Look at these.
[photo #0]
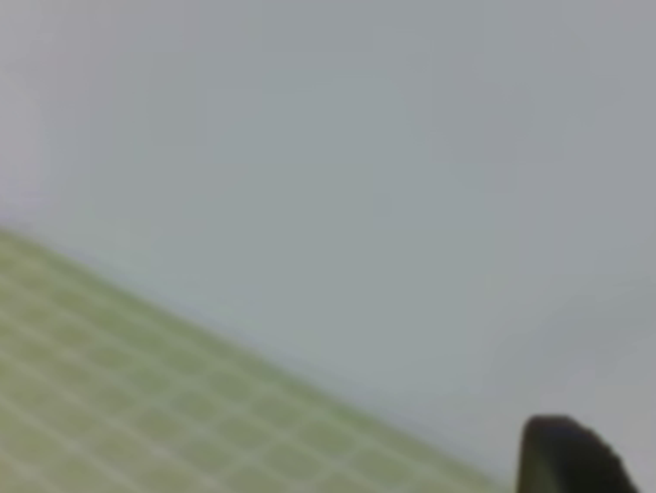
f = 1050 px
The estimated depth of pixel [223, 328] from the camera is 34 inches.
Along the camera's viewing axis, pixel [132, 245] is 36 inches out.
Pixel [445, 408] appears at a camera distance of 30 inches.
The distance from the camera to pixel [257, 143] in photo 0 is 31 inches.
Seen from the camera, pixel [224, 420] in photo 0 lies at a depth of 30 inches.
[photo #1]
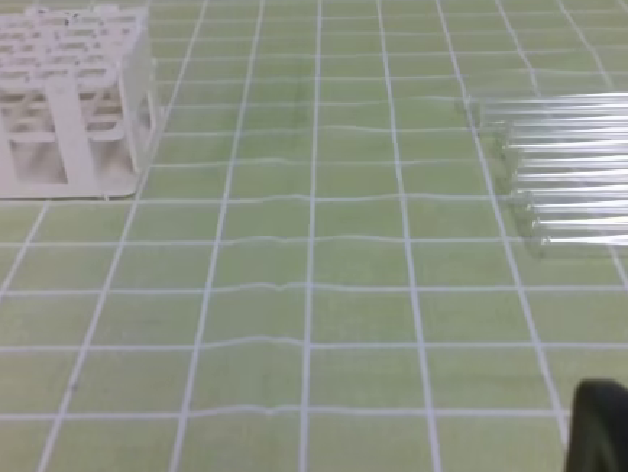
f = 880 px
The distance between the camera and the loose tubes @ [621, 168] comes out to 19 inches.
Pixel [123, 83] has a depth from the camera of 18 inches.
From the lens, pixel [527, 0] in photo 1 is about 28 inches away.
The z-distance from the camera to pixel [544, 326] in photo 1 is 15 inches.
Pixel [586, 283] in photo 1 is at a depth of 16 inches.
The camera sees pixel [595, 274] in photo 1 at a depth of 16 inches.
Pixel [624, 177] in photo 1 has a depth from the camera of 19 inches.
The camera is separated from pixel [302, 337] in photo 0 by 32 inches.
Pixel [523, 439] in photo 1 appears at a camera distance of 12 inches.
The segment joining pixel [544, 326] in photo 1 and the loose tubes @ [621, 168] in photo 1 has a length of 6 inches.
